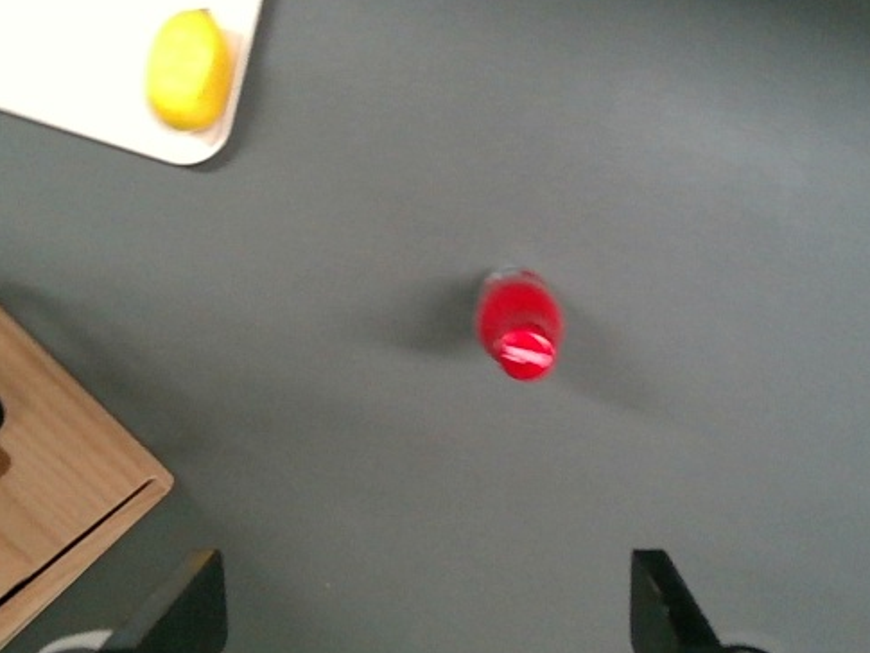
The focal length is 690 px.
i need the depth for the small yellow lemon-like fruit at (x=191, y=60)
46.0 cm.
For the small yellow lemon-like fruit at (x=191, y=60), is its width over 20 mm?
Yes.
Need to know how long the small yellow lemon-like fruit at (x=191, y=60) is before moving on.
7.7 cm.
